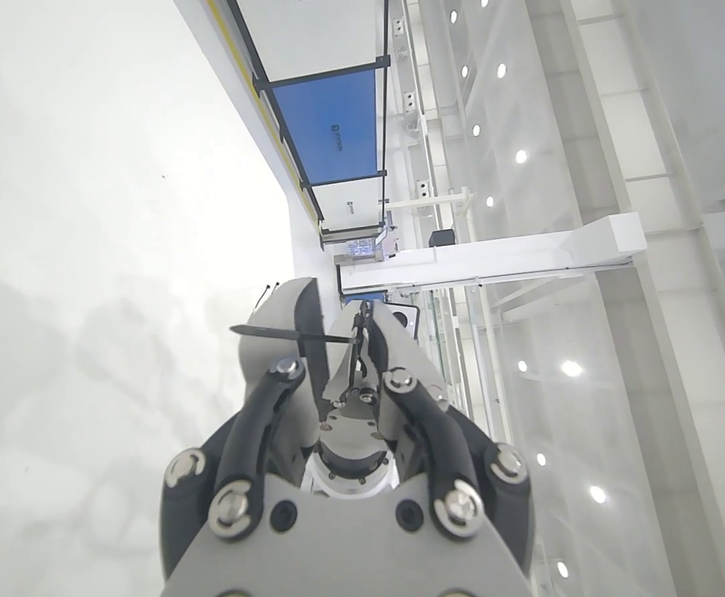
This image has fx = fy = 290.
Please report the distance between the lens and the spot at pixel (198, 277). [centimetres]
Somewhere near 29.6 centimetres.
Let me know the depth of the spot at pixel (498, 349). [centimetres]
It's about 465.2 centimetres away.
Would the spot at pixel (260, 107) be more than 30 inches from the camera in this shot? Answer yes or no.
yes
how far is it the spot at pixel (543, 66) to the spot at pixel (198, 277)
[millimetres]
Around 5053 millimetres, point to point.
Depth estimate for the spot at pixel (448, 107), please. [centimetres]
The depth is 476.4 centimetres.
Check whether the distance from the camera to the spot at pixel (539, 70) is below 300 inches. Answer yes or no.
yes
